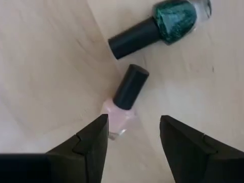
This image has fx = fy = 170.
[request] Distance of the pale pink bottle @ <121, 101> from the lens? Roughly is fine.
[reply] 12 centimeters.
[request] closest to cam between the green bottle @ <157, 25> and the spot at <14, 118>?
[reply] The green bottle @ <157, 25>.
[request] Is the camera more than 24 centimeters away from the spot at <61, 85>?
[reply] No.
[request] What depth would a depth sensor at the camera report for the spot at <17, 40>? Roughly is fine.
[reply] 12 centimeters.
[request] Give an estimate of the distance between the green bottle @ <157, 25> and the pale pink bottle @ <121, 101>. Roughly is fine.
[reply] 5 centimeters.
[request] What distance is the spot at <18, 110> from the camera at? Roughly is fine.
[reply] 14 centimeters.
